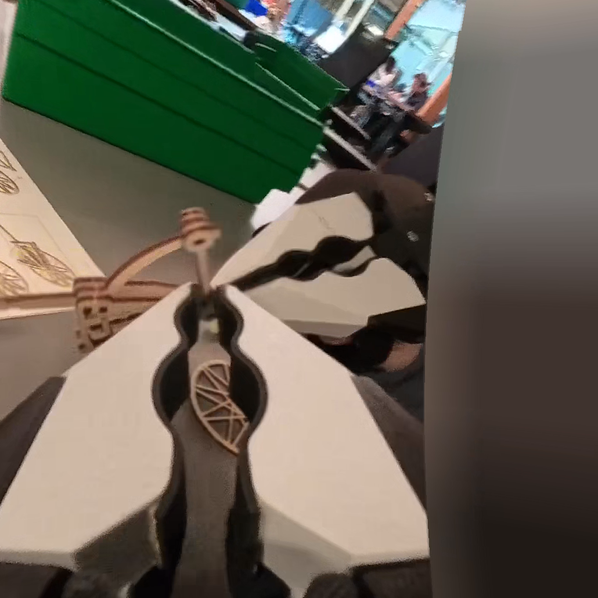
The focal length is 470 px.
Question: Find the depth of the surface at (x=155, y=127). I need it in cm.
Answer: 41.0 centimeters

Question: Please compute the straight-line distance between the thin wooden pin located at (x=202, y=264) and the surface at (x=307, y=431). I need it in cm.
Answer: 6.8 centimeters

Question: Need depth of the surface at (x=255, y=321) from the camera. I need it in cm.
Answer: 11.5 centimeters

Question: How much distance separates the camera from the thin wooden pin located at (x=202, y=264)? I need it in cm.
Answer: 13.5 centimeters

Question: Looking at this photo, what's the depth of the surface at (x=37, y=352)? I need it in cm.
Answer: 19.0 centimeters

